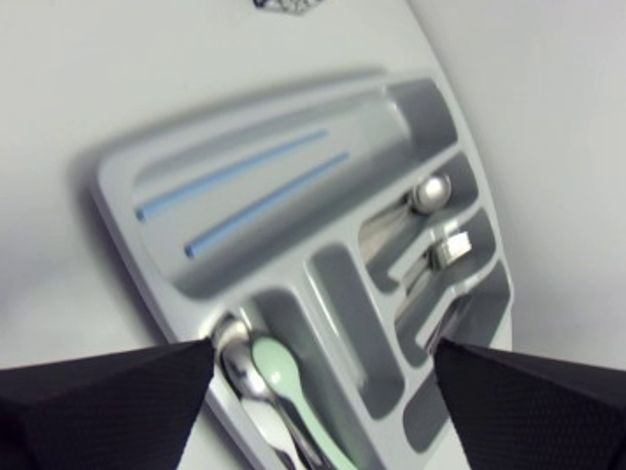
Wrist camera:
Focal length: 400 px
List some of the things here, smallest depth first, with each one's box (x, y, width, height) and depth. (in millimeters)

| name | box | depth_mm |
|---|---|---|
| blue chopstick | [135, 130, 193, 91] | 200 |
| blue chopstick | [184, 153, 165, 105] | 215 |
| metal spoon | [359, 174, 93, 87] | 400 |

